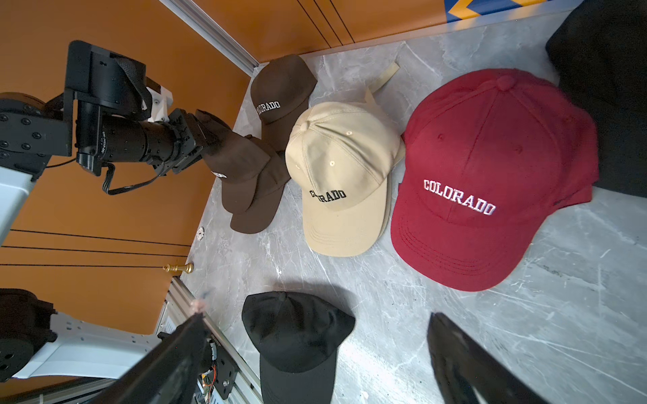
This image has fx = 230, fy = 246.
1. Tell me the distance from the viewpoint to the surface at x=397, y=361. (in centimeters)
Approx. 33.1 cm.
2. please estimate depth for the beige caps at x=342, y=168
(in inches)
Approx. 14.1 in.
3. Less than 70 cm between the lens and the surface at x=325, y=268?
Yes.
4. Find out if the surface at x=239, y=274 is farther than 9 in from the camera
Yes.
